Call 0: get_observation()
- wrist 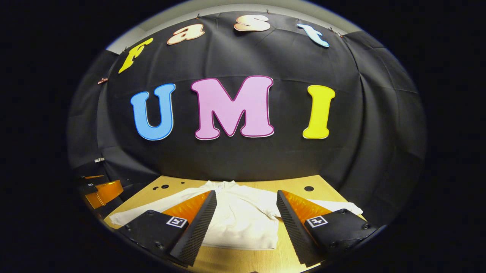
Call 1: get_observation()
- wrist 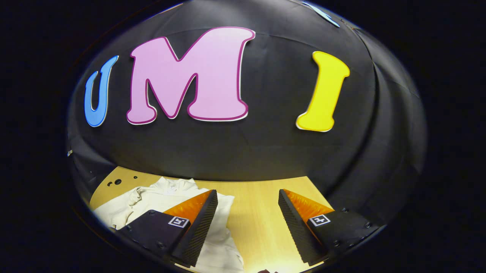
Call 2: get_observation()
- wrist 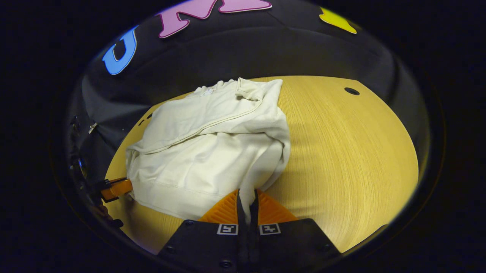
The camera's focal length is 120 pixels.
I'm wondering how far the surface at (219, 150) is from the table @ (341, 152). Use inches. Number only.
8.3

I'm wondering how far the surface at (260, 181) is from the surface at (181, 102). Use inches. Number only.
14.4

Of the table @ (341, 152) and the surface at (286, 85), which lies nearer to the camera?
table @ (341, 152)

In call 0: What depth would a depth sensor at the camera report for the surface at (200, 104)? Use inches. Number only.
19.2

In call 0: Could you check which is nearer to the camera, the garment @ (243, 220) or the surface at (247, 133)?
garment @ (243, 220)

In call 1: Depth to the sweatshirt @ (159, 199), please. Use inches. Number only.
12.9

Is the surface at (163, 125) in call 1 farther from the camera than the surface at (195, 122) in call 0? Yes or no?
no

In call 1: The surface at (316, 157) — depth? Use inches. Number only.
16.4

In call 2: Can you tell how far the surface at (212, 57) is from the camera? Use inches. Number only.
12.7

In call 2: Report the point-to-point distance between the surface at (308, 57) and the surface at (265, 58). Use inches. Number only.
6.1

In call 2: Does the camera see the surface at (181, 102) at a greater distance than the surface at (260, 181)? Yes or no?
yes

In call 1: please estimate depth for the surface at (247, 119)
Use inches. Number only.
12.2

